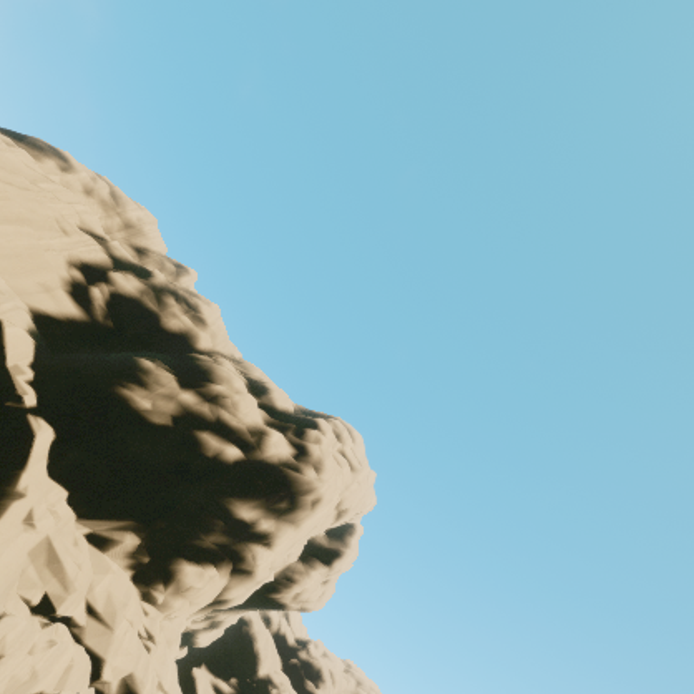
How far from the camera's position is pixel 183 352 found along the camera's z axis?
103 feet

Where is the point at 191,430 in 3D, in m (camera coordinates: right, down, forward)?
(-6.86, 3.78, 22.80)

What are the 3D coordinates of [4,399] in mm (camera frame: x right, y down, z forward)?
(-12202, 1953, 18550)

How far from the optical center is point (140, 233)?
131 feet

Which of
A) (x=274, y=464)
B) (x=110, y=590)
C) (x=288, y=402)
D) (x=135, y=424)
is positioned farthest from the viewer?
(x=288, y=402)

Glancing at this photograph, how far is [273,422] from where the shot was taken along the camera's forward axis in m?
27.3

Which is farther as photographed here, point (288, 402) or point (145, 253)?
point (145, 253)

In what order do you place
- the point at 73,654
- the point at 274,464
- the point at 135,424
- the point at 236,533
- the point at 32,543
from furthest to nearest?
the point at 274,464
the point at 236,533
the point at 135,424
the point at 32,543
the point at 73,654

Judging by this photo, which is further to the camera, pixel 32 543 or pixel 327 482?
pixel 327 482

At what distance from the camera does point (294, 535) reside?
2502 centimetres

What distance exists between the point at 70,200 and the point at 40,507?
2224 cm

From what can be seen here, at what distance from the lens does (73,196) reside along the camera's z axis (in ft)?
111

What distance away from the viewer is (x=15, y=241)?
25717 millimetres

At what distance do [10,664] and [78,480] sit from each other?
7509 millimetres

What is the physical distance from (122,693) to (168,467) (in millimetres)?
8367

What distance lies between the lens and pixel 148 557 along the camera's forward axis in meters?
20.4

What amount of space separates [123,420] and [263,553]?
856cm

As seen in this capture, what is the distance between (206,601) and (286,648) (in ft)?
105

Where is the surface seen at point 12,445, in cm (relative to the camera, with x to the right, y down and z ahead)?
(-1150, 347, 1777)

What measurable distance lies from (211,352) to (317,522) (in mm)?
12238

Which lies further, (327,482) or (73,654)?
(327,482)

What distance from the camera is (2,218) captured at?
25.5 meters

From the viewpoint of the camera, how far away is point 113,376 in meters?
22.3
